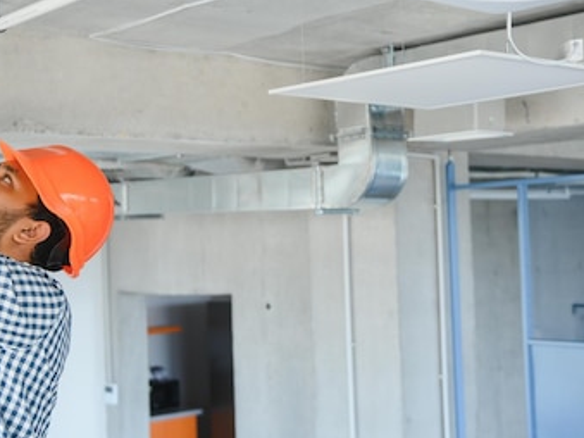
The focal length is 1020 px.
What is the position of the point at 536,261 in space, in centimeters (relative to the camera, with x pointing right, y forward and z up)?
(190, 807, -33)

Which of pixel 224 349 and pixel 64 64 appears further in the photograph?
pixel 224 349

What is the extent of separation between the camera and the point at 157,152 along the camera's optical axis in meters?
5.10

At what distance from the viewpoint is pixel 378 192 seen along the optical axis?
4.98m

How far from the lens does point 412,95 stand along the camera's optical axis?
11.2ft

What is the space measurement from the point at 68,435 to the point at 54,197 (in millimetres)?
5887

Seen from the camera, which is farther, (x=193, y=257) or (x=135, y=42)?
(x=193, y=257)

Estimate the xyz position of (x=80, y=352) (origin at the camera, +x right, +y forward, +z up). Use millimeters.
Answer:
(-1582, 7541, -998)

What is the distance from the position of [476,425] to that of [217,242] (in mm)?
2017

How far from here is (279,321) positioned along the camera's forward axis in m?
6.25

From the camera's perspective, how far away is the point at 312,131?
526cm

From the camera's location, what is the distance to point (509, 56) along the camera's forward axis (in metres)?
2.65

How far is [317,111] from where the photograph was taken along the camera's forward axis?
17.4ft

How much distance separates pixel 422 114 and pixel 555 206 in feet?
11.3

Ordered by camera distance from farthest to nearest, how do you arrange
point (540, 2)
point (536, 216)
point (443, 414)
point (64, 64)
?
point (536, 216) → point (443, 414) → point (64, 64) → point (540, 2)

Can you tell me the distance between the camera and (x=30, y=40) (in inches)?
161

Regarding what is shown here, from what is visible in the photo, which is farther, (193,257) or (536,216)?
(536,216)

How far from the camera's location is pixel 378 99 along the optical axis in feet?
11.5

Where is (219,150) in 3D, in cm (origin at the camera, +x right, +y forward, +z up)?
(-37, 519, 35)

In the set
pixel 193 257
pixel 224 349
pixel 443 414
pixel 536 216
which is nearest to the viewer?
pixel 443 414

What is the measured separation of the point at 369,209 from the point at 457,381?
1.10 metres

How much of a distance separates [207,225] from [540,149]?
221cm

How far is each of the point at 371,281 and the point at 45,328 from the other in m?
3.86
